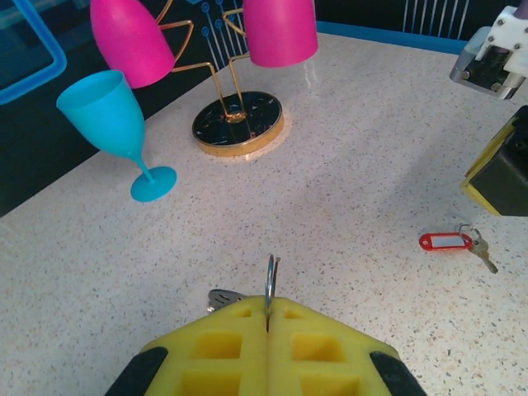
[request] Does the red tag at pixel <442, 241> lie left or right of the jaws?
(A) left
(B) right
[reply] (B)
[request] Along the gripper's pointing direction, how far is the fingertip plane from the silver key at pixel <479, 247>?
(A) 8 inches
(B) 12 inches
[reply] (A)
[request] What lateral correction lines the TCP up with the silver key at pixel <479, 247>?
(A) right 8 inches
(B) left 8 inches
[reply] (A)
[request] Going 3.6 inches along the direction the fingers point: short of the red tag at pixel <442, 241> still?
(A) No
(B) Yes
[reply] (B)
